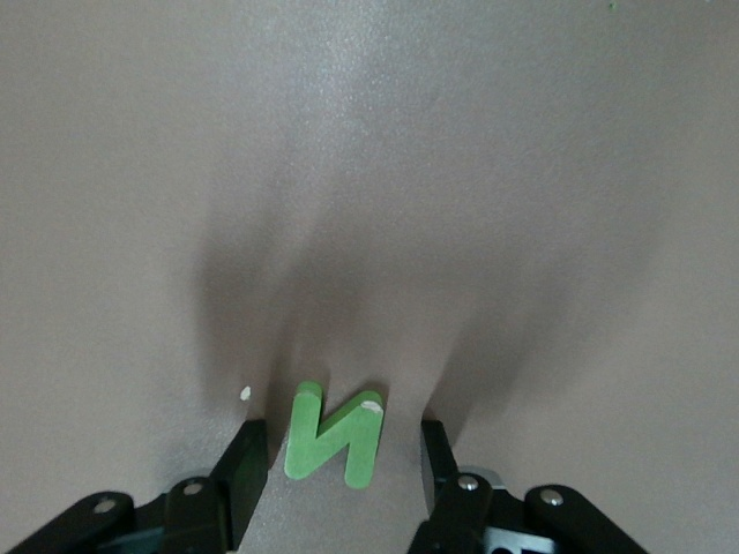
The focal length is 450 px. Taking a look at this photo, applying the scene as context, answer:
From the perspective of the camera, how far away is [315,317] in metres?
0.147

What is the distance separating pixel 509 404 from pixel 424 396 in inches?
1.17

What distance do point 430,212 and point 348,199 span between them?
0.086 ft

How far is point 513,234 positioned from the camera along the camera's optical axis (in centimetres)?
14.3

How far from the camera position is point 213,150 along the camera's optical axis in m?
0.137

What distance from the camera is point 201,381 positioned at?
150mm

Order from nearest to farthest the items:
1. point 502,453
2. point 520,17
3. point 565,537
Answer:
1. point 565,537
2. point 520,17
3. point 502,453

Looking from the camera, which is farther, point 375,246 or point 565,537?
point 375,246

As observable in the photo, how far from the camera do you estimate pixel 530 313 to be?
148 millimetres

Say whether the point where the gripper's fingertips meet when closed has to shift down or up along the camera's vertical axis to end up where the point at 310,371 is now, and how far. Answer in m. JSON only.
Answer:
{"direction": "up", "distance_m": 0.029}

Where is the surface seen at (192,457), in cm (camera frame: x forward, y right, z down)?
(15.5, -6.3, 6.3)

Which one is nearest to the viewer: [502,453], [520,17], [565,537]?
[565,537]

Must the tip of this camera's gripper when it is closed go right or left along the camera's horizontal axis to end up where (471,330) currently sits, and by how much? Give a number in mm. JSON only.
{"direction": "right", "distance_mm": 44}

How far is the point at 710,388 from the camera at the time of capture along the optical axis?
6.03 inches

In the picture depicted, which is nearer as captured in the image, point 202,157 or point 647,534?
point 202,157

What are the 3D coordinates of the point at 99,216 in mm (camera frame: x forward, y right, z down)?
(140, -86, -20)

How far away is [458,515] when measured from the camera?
97 mm

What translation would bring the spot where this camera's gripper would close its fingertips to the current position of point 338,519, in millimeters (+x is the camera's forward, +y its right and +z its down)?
(-3, -1, 27)

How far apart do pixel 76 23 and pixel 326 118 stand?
78mm

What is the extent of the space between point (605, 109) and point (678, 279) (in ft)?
0.200

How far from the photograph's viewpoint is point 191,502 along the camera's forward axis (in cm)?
10.7

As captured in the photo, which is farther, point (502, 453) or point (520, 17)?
point (502, 453)

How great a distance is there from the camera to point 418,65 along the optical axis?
0.134m

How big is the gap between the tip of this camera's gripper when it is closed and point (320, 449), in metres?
0.016

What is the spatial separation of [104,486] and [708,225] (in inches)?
8.80

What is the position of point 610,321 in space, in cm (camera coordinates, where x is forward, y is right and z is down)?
(14.8, 8.0, 1.4)

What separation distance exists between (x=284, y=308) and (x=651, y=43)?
5.49 inches
